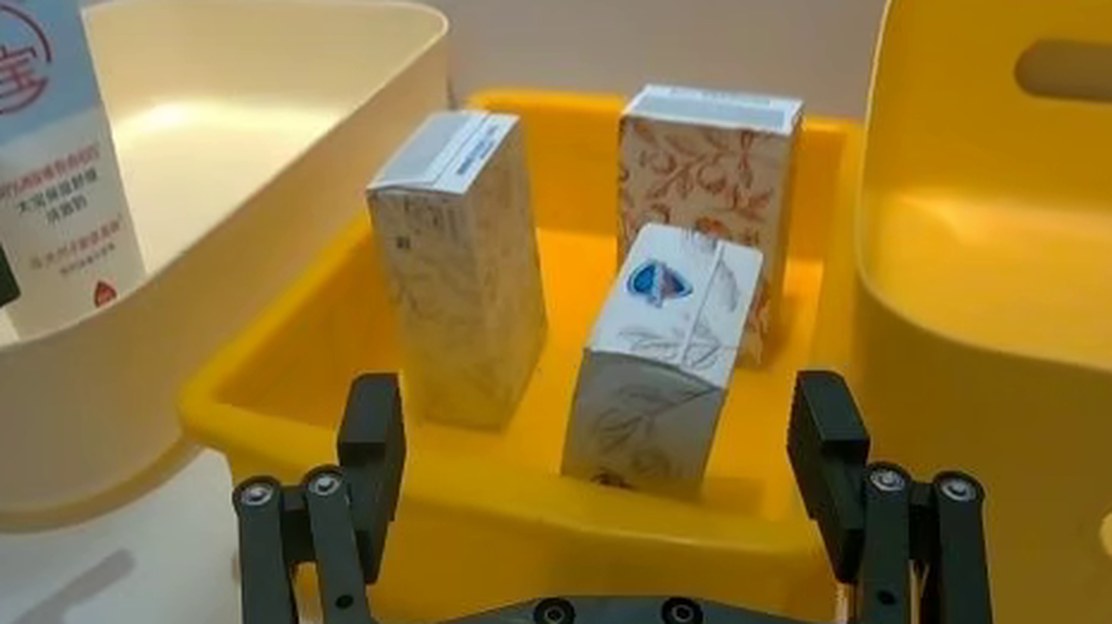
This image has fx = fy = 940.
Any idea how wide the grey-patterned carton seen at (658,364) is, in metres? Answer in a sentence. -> A grasp on the grey-patterned carton seen at (658,364) requires a jaw opening of about 0.033 m.
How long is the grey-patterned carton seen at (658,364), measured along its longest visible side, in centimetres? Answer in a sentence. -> From one end to the other, the grey-patterned carton seen at (658,364) is roughly 7.1 cm.
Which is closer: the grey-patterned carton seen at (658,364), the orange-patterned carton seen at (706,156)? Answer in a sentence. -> When the grey-patterned carton seen at (658,364) and the orange-patterned carton seen at (706,156) are compared by distance to the camera, the closer is the grey-patterned carton.
